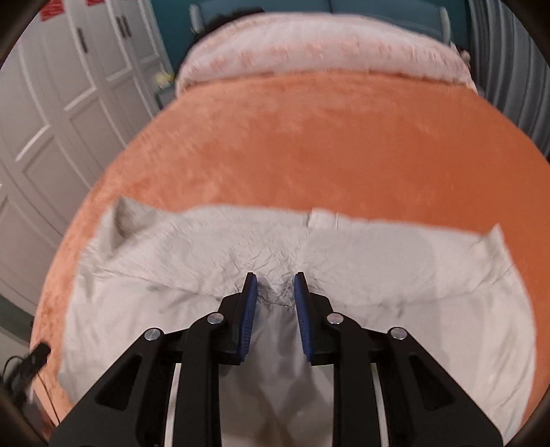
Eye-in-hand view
depth from camera for the pink quilt seen at (309, 44)
In cm, please. Tell me briefly.

The camera is separated from the pink quilt seen at (309, 44) by 63.7 centimetres.

depth from camera for the bed seen at (344, 138)
In cm, please. Tell me briefly.

The camera is separated from the bed seen at (344, 138) by 36.6 centimetres.

depth from camera for the spot at pixel (163, 119)
In cm, please. Tell me briefly.

The camera is separated from the spot at pixel (163, 119) by 63.3 centimetres.

depth from camera for the spot at pixel (397, 85)
In cm, please. Tell me briefly.

The camera is separated from the spot at pixel (397, 85) by 57.7 centimetres.

depth from camera for the spot at pixel (304, 201)
In cm, please. Tell me briefly.

The camera is separated from the spot at pixel (304, 201) by 28.4 centimetres.

depth from camera for the spot at pixel (243, 68)
In cm, please. Tell me briefly.

The camera is separated from the spot at pixel (243, 68) by 76.2 centimetres.

Tell me the distance from the viewpoint to the spot at pixel (259, 96). In cm, please. Tell me briefly.

From the lens, the spot at pixel (259, 96) is about 59.0 centimetres away.

